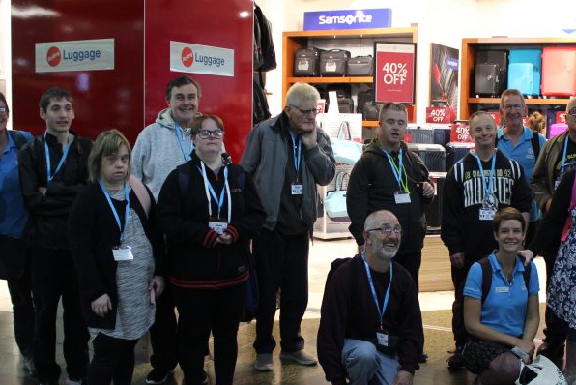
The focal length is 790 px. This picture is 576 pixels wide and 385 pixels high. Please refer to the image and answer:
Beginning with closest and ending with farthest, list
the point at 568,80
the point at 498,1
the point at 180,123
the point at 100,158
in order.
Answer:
the point at 100,158 → the point at 180,123 → the point at 568,80 → the point at 498,1

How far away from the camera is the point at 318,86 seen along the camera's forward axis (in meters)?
11.9

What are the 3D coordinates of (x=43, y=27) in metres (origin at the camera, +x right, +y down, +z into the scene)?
(-1.50, -1.02, 5.06)

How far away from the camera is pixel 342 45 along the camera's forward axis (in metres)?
12.1

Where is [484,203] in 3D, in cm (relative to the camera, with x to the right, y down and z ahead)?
(110, 6, 436)

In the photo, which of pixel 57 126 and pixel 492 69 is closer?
pixel 57 126

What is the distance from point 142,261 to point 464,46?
662cm

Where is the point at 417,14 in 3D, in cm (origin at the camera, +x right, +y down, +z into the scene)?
(205, -279, 1241)

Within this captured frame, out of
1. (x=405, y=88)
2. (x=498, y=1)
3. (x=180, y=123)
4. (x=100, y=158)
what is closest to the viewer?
(x=100, y=158)

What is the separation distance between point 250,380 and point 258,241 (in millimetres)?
780

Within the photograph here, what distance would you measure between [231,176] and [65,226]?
0.89 m

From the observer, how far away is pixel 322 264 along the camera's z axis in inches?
319

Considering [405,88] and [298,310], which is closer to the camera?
[298,310]

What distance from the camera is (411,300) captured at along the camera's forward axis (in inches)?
148

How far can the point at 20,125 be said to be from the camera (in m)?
5.21

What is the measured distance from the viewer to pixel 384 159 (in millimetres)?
4524

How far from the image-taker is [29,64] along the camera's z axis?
5.15 m

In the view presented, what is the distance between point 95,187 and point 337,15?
905cm

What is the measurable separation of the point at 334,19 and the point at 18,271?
28.2 ft

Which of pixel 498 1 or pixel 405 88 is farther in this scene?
pixel 498 1

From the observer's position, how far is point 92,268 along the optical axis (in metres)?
3.47

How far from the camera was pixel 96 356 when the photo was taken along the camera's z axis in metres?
3.58

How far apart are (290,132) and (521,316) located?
5.45 ft
